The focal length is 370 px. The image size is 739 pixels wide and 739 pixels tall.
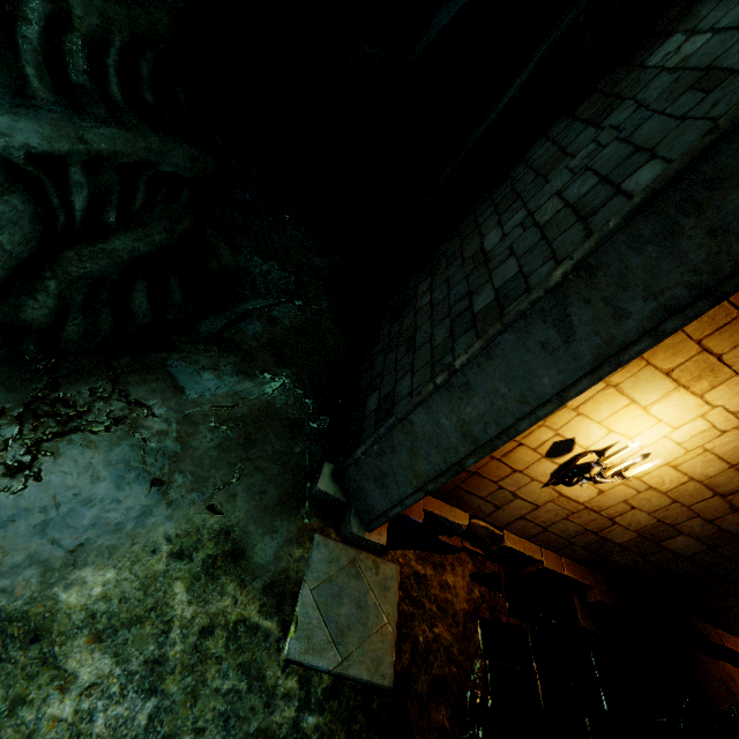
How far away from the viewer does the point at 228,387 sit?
4.57m

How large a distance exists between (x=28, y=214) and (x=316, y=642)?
431 centimetres

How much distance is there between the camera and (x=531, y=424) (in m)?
2.85

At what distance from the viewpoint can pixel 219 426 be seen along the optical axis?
416 centimetres

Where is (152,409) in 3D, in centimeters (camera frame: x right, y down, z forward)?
(-226, 42, 386)

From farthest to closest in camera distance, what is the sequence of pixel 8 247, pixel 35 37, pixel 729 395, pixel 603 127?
pixel 603 127
pixel 729 395
pixel 8 247
pixel 35 37

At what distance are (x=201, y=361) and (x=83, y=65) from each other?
114 inches

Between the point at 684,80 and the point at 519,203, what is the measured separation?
1.75 m

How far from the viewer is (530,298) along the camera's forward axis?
9.07 feet

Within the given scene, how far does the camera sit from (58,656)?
251 centimetres

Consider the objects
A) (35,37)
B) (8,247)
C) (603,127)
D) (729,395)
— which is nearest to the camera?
(35,37)

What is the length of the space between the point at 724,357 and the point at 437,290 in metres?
3.23

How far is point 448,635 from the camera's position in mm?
4145

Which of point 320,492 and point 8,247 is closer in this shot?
point 8,247

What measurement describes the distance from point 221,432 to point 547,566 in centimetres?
447

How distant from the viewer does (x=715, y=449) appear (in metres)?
3.64

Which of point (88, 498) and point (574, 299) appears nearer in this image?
point (574, 299)

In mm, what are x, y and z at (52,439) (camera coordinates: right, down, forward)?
(-2733, 602, 3186)

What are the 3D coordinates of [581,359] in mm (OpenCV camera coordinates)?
(1499, -69, 2613)

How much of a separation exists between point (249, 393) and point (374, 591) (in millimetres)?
2696

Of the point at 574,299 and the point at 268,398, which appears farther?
the point at 268,398

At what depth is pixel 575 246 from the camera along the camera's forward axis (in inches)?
128

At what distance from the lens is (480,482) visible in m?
4.29
